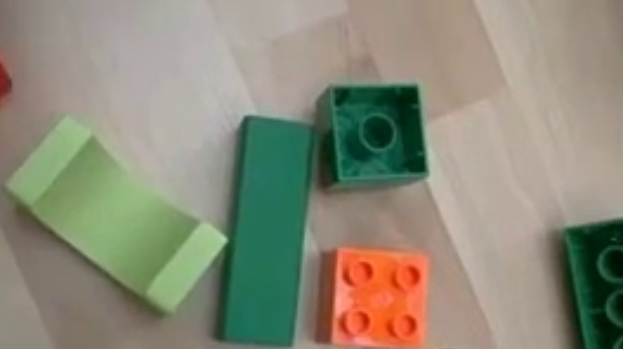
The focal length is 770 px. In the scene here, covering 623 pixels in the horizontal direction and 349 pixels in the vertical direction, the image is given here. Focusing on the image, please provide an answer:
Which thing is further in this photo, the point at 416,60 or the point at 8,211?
the point at 416,60

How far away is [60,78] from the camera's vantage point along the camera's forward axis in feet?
0.849

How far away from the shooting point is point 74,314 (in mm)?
244

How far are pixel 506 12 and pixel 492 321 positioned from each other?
4.69 inches

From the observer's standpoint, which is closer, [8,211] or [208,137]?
[8,211]

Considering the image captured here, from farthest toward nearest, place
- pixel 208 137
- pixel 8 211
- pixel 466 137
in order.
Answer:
pixel 466 137 → pixel 208 137 → pixel 8 211

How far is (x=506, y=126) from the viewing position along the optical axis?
0.295 meters

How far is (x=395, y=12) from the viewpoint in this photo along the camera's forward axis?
0.961ft

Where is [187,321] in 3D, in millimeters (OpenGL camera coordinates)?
(-41, -49, -252)

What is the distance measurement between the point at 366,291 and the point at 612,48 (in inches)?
5.89

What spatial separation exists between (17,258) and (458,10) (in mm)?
183

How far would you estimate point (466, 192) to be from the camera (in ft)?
0.937

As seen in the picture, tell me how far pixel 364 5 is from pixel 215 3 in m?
0.055

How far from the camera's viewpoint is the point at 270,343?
0.243 m

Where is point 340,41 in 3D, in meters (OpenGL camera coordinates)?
(0.011, 0.047, -0.285)

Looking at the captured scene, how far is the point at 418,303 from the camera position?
25.2cm

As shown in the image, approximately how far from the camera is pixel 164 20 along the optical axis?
10.68 inches

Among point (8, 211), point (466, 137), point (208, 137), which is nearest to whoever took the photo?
point (8, 211)

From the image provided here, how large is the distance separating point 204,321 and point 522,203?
128 millimetres

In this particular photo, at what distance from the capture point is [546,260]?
0.288m

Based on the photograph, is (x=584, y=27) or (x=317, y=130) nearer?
(x=317, y=130)

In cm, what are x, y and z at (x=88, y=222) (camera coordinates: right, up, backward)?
(-7.0, -1.6, -24.2)

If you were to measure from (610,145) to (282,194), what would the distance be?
0.454 ft
